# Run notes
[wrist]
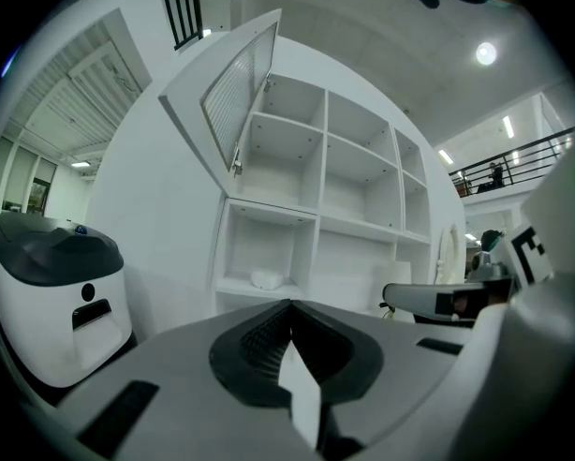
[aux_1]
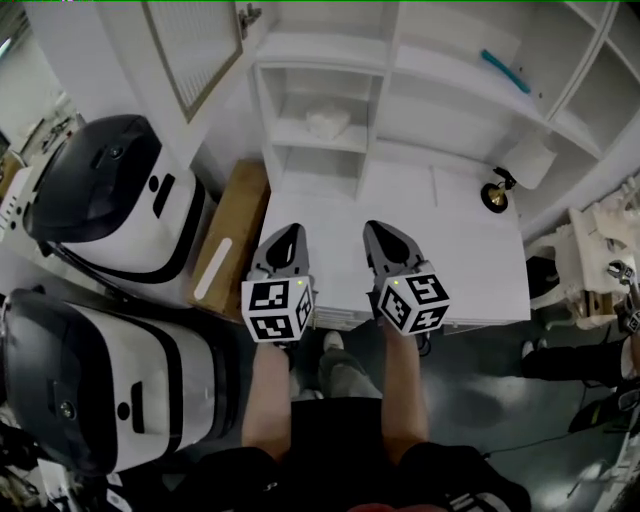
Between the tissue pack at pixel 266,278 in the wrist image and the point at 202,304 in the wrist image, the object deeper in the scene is the point at 202,304 in the wrist image.
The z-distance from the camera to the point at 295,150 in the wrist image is 58.7 cm.
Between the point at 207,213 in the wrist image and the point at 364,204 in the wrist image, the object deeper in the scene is the point at 364,204 in the wrist image.
